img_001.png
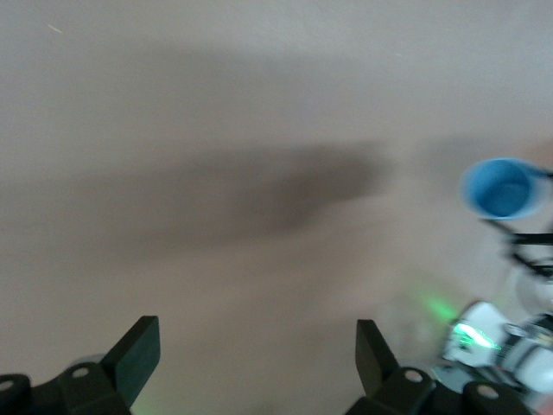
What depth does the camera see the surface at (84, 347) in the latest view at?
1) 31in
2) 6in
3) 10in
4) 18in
4
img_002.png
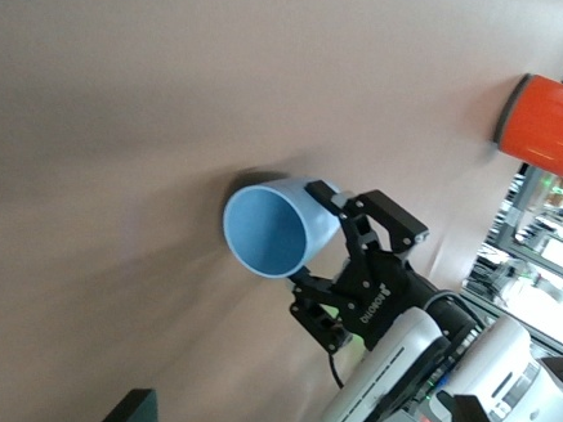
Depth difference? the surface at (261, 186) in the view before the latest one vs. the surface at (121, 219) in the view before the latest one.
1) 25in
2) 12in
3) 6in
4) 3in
4
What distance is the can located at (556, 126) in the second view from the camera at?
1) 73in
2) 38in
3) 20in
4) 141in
2
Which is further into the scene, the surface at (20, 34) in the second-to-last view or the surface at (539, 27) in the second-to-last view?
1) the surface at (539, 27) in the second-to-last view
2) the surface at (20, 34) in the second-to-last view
1
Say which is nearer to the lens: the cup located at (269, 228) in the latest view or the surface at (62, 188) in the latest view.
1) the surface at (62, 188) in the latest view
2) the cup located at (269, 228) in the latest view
1
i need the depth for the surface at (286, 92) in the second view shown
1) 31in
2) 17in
2
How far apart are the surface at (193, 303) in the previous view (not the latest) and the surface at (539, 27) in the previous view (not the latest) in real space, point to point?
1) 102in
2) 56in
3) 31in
3
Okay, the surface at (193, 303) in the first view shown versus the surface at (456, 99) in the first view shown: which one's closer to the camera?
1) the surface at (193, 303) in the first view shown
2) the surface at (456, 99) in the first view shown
1
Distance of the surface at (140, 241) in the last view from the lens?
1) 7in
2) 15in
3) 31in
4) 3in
2
